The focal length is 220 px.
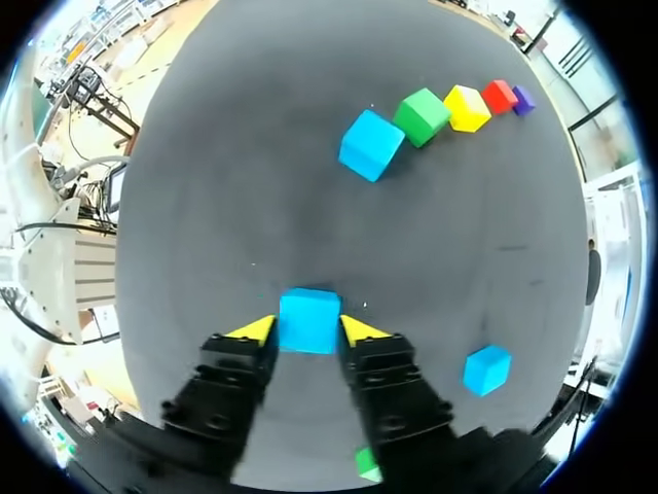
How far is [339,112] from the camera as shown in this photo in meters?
0.145

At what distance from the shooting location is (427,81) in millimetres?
148

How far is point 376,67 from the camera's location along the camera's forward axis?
0.490 feet

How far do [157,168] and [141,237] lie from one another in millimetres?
61

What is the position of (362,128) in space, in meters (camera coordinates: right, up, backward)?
(0.028, 0.065, -0.113)

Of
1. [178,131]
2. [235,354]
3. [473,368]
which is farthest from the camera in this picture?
[178,131]

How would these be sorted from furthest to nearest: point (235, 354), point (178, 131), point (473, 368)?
point (178, 131)
point (473, 368)
point (235, 354)

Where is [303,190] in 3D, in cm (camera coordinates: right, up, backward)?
(-0.7, 3.2, -14.0)

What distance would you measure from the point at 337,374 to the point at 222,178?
16.0 centimetres

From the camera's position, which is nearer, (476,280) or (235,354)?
(235,354)

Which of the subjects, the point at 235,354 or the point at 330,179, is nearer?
the point at 235,354

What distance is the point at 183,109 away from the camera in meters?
0.151

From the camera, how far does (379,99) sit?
0.479 ft

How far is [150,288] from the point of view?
0.448 ft

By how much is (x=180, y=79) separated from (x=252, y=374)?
0.274m

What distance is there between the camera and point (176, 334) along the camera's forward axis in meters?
0.133

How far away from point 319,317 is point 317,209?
68mm

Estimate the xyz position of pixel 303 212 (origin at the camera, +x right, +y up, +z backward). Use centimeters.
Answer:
(-0.7, 1.7, -13.9)

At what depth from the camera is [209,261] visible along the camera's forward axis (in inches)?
5.41

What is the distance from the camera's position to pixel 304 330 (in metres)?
0.105

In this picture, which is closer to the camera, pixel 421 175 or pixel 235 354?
pixel 235 354

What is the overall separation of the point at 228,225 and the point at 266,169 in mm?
47

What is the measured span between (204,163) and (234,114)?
0.156ft
